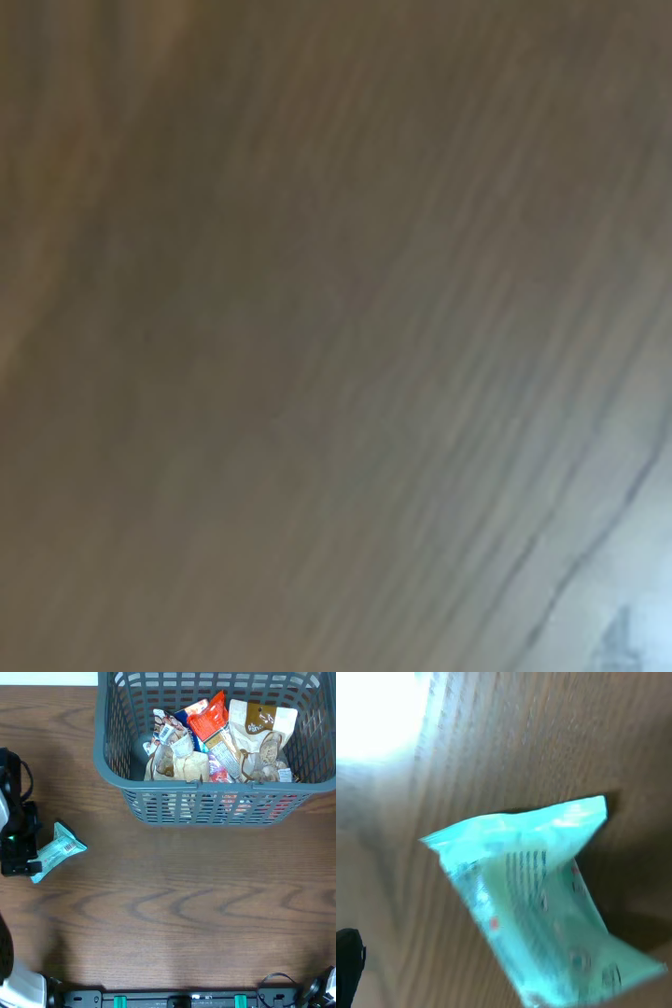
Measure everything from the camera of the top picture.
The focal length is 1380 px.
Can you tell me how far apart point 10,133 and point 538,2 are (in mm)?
143

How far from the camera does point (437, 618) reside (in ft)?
1.29

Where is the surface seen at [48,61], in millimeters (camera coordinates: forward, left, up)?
(366, 73, 72)

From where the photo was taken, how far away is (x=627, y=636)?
38.6 cm

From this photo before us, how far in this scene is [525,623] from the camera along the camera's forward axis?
391 millimetres

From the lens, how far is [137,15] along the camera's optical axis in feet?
1.17

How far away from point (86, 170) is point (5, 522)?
10.5 centimetres

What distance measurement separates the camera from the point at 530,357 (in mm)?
367

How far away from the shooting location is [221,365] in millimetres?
383

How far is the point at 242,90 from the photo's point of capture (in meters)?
0.36

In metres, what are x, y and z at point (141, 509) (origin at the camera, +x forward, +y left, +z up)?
(0.400, 0.052, -0.047)

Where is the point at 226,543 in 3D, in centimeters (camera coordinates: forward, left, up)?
(39.9, 2.9, -5.7)

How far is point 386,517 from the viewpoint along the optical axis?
388 mm

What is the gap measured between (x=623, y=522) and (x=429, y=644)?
0.219ft

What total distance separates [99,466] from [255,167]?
0.10m

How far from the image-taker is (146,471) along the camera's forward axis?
0.40 m
